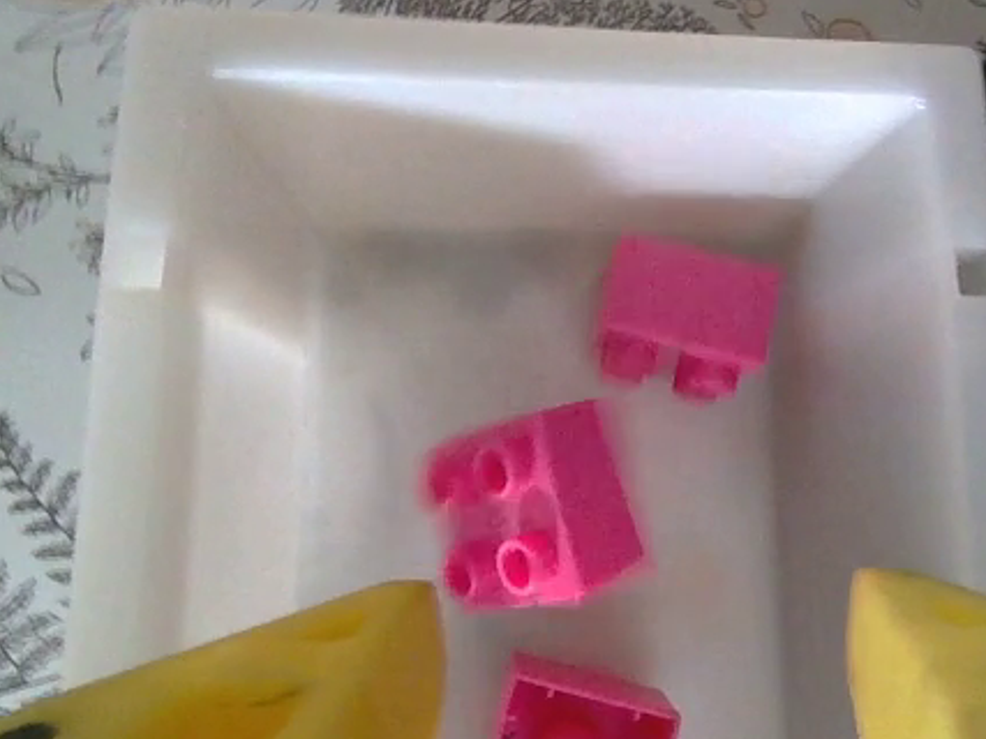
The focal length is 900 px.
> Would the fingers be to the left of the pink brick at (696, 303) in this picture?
yep
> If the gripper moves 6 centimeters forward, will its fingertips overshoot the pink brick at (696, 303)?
nope
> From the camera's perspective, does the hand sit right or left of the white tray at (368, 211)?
right
